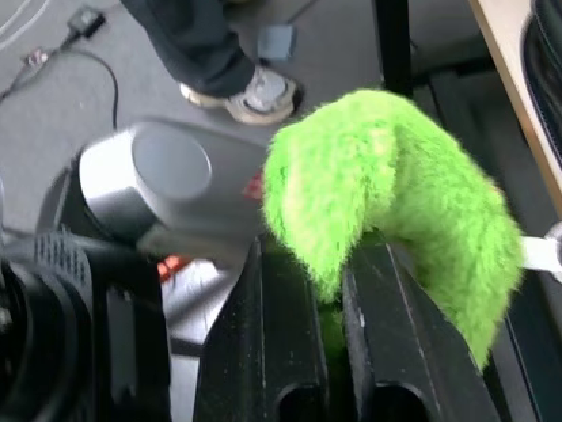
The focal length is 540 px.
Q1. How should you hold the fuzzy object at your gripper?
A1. Gently, since it looks soft

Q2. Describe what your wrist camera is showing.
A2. A fuzzy bright green object is at the tips of the black gripper fingers, with robot hardware, cables and a person's shoe on a grey floor in the background.

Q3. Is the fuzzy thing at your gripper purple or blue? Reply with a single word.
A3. Neither

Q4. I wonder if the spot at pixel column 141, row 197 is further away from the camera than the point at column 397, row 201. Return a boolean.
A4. true

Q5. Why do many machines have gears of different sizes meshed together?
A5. Meshing gears of different sizes trades speed for turning force, or the other way round.

